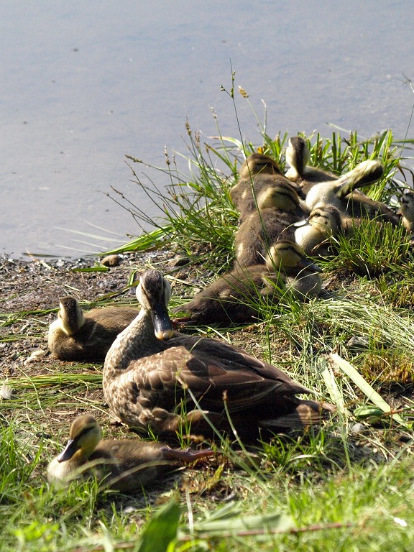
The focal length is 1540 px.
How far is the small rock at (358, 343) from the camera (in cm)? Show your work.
Edges: (346, 343), (369, 343)
Real size ~ 12.8 cm
Apparent size = 369 - 346 = 23 px
Depth = focal length * real size / apparent size = 1540 * 12.8 / 23 = 857.0 cm
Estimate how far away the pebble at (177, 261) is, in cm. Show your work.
Edges: (167, 263), (189, 260)
Real size ~ 16.6 cm
Apparent size = sqrt((189 - 167)**2 + (263 - 260)**2) = 22 px
Depth = focal length * real size / apparent size = 1540 * 16.6 / 22 = 1162.0 cm
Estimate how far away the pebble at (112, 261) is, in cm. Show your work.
Edges: (100, 261), (121, 259)
Real size ~ 16.0 cm
Apparent size = sqrt((121 - 100)**2 + (261 - 259)**2) = 21 px
Depth = focal length * real size / apparent size = 1540 * 16.0 / 21 = 1173.3 cm
